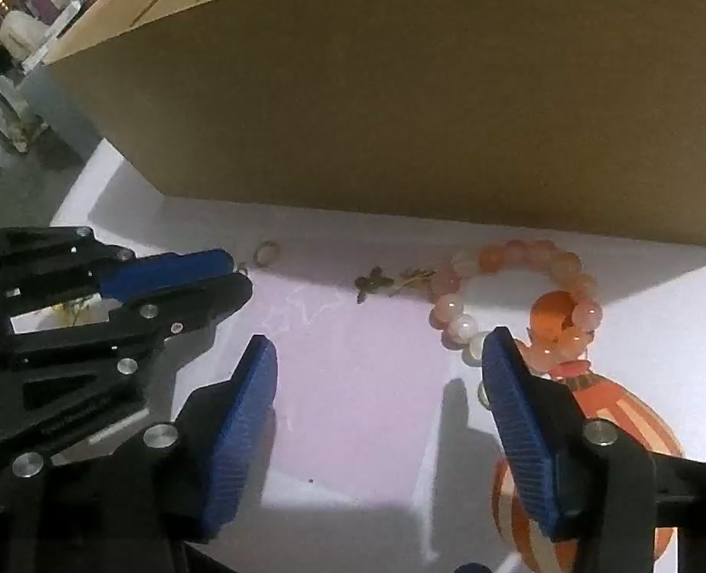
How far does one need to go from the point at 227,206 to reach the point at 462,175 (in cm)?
13.4

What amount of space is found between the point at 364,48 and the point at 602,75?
0.059 metres

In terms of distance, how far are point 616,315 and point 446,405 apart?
61 mm

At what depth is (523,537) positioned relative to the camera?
0.117 meters

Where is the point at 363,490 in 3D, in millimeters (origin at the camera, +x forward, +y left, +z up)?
(144, -3, -66)

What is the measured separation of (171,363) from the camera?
0.201 m

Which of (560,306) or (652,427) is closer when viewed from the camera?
(652,427)

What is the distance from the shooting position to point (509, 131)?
0.390ft

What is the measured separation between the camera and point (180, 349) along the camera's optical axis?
20.3 cm

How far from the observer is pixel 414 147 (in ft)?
0.463

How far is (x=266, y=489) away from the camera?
0.513 ft

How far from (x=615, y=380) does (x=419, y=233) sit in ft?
0.297

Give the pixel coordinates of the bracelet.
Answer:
(517,293)

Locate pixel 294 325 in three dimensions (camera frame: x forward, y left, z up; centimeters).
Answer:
(18.5, 2.3, -1.5)

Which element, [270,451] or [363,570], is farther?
[270,451]

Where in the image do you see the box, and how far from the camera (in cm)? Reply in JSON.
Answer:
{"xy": [459, 65], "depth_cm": 10.3}

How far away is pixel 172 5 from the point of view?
0.762 feet

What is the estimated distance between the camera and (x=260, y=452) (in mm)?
164

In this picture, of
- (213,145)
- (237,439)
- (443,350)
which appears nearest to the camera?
(237,439)
